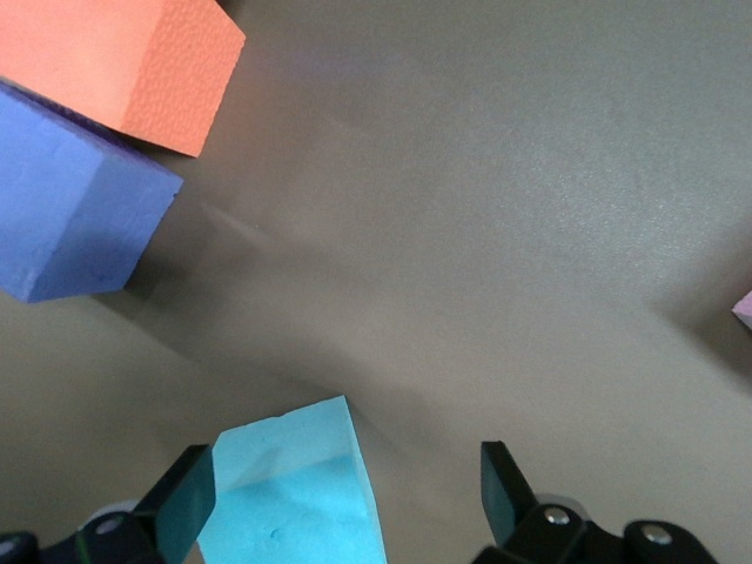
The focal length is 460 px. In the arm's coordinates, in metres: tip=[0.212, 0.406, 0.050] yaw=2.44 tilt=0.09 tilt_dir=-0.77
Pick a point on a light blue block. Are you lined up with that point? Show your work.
Light blue block: at (296, 502)
Going straight down, the gripper lands at: (349, 449)
Offset right in the image ≈ -0.018 m
Offset up in the image ≈ -0.016 m
Image right, in the arm's axes = (cos(yaw), sin(yaw)) = (cos(2.44), sin(2.44)) = (-0.764, 0.645)
Image up, in the arm's axes = (-sin(yaw), cos(yaw)) = (-0.645, -0.764)
Move = offset right × image right + offset up × image up = -0.018 × (-0.764, 0.645) + (-0.016) × (-0.645, -0.764) = (0.024, 0.001) m
Target = tip + move = (0.212, 0.406) + (0.024, 0.001) = (0.236, 0.407) m
Distance to move = √(0.024² + 0.001²) = 0.024 m
Lined up (within 0.02 m)? 0.024 ≥ 0.02, so no
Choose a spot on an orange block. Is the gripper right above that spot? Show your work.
Orange block: at (145, 67)
Going straight down, the gripper lands at: (349, 449)
Offset right in the image ≈ -0.063 m
Offset up in the image ≈ 0.132 m
Image right, in the arm's axes = (cos(yaw), sin(yaw)) = (cos(2.44), sin(2.44)) = (-0.764, 0.645)
Image up, in the arm's axes = (-sin(yaw), cos(yaw)) = (-0.645, -0.764)
Move = offset right × image right + offset up × image up = -0.063 × (-0.764, 0.645) + 0.132 × (-0.645, -0.764) = (-0.037, -0.141) m
Target = tip + move = (0.212, 0.406) + (-0.037, -0.141) = (0.175, 0.265) m
Distance to move = √((-0.037)² + (-0.141)²) = 0.146 m
Lined up (within 0.02 m)? 0.146 ≥ 0.02, so no
